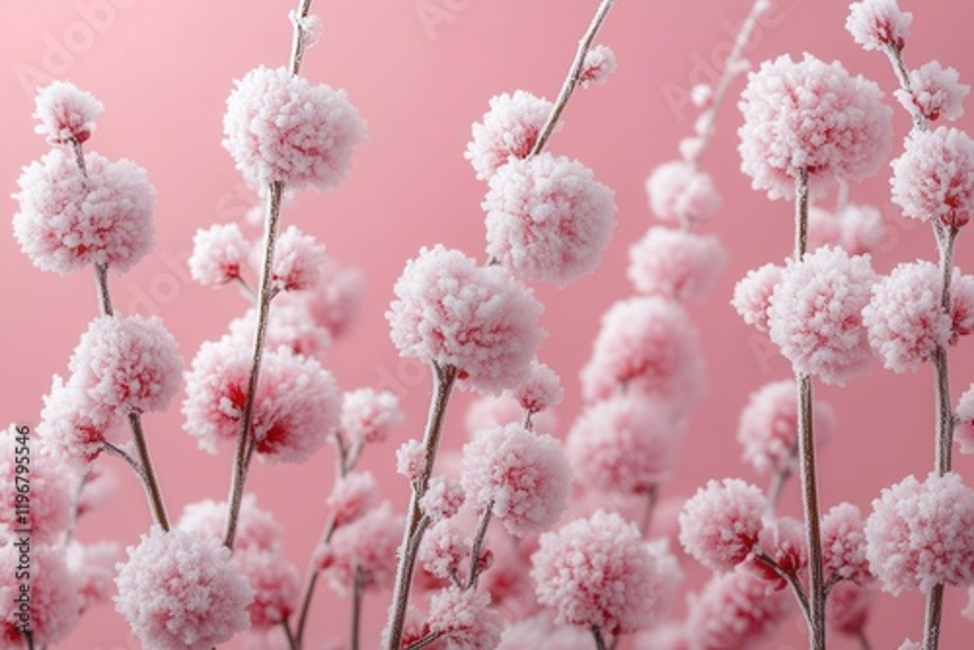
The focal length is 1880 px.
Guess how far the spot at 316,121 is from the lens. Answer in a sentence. I'd estimate 36.3 centimetres.
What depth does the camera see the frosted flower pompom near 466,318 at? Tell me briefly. Roughly 34.9 centimetres.
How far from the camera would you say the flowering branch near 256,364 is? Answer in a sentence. The flowering branch near 256,364 sits about 37.5 centimetres away.
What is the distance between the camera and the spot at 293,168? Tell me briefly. 36.4 centimetres.
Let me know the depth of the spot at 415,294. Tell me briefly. 35.3 centimetres.
